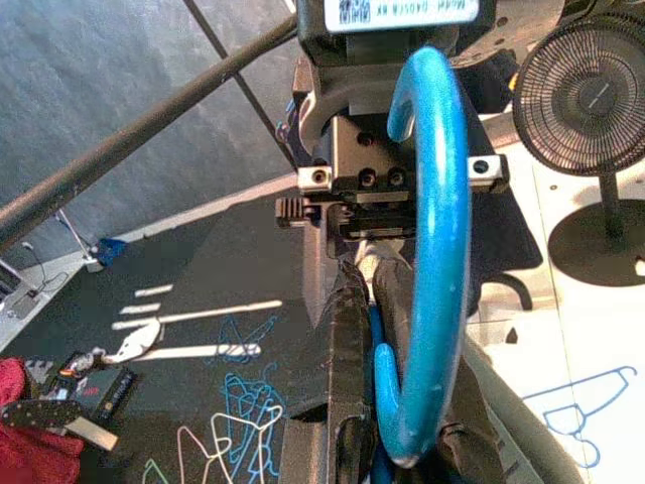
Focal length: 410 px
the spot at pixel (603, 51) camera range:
92.8 centimetres
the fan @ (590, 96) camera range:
96.9 centimetres
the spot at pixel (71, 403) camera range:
108.6 centimetres
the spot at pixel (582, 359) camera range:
96.5 centimetres
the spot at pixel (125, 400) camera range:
149.5 centimetres
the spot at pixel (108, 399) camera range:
145.8 centimetres
